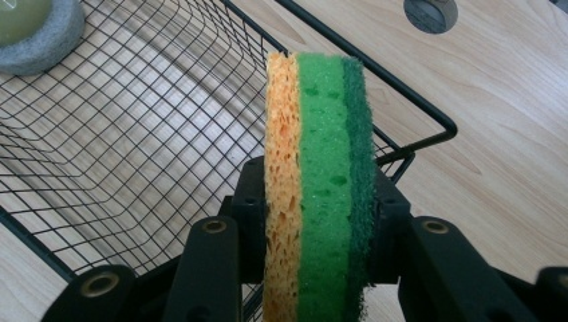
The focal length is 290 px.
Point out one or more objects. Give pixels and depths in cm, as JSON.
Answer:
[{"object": "sponge", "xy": [320, 187], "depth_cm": 7.3}]

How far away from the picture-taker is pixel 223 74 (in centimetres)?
22.7

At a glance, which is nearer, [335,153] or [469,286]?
[469,286]

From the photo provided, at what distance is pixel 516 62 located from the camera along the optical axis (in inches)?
9.90

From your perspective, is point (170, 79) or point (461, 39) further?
point (461, 39)

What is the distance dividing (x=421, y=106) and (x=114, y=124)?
204 millimetres

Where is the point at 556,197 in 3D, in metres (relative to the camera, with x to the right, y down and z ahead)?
(0.219, 0.029, 0.231)

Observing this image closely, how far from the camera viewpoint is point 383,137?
149 millimetres

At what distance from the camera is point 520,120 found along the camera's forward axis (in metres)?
0.241

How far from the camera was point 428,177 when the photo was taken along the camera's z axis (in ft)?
0.739

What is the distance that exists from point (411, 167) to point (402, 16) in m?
0.132

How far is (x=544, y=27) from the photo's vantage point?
10.24 inches

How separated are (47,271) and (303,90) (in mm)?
218

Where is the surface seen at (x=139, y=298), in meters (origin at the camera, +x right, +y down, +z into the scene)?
(-0.031, 0.030, 0.062)

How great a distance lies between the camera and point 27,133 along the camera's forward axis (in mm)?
205

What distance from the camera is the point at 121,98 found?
216mm

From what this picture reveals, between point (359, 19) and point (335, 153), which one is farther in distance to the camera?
point (359, 19)

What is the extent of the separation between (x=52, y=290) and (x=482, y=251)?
0.998 feet
